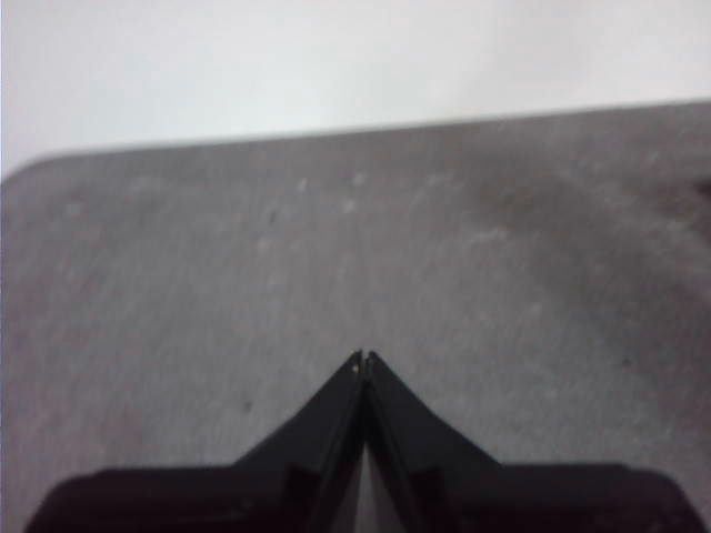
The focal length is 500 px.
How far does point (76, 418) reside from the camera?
0.28 meters

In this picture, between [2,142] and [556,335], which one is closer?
[556,335]

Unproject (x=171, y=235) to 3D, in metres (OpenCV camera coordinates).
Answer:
(-0.175, -0.029, 0.460)

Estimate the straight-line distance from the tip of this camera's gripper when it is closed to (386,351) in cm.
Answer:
18.3

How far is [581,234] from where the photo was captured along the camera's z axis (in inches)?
16.92

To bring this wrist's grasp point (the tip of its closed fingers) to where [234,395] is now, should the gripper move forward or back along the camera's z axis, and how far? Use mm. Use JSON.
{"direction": "forward", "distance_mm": 155}

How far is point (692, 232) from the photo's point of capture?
16.68 inches

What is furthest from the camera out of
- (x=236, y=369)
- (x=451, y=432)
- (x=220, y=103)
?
(x=220, y=103)

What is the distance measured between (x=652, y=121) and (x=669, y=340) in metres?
0.49

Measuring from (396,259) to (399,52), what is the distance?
378 millimetres

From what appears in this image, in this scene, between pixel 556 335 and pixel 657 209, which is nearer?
pixel 556 335

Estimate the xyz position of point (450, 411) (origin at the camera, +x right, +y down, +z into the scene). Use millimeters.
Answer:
(46, 77, 271)

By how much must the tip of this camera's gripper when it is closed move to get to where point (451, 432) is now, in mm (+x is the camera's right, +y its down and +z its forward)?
(16, 2, -43)

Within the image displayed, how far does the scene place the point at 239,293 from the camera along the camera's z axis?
14.77 inches

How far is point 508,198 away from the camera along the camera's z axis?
49.8 cm

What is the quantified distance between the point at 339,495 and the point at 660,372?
0.861ft

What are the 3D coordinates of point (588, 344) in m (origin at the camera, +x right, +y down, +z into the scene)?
(0.138, 0.048, 0.312)

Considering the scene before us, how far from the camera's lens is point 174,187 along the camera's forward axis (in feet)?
1.84

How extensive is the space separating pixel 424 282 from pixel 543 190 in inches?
8.22

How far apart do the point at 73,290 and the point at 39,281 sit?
0.04 m

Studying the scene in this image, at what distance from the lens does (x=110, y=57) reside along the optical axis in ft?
2.06

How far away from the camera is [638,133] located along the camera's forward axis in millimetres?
641

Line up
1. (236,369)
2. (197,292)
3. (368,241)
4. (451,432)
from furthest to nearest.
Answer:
(368,241), (197,292), (236,369), (451,432)

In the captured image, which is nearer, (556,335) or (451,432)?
(451,432)

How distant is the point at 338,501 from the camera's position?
92 millimetres

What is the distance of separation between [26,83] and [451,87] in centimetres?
54.6

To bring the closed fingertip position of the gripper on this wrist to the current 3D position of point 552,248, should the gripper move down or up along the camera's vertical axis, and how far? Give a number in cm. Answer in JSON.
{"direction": "up", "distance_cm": 4.2}
